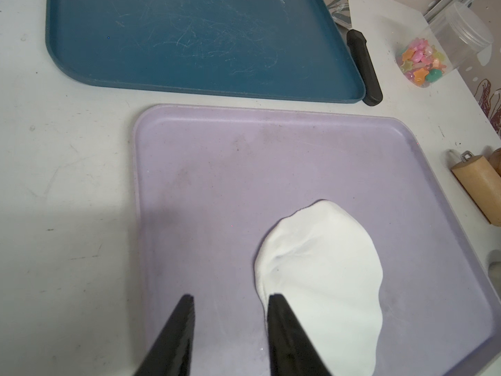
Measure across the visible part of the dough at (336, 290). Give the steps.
Actual span: about 12.6 cm
Opposite edges: (271, 231), (380, 331)
Span in pixels = sqrt((380 - 271)^2 + (331 - 231)^2) = 148 px
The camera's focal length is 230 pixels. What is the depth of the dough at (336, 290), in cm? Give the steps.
Depth = focal length * actual span / span in pixels = 230 * 12.6 / 148 = 19.6 cm
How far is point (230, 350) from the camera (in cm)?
16.0
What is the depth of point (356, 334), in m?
0.194
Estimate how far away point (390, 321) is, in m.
0.214
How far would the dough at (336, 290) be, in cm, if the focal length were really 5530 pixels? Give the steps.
Depth = focal length * actual span / span in pixels = 5530 * 12.6 / 148 = 470.8 cm
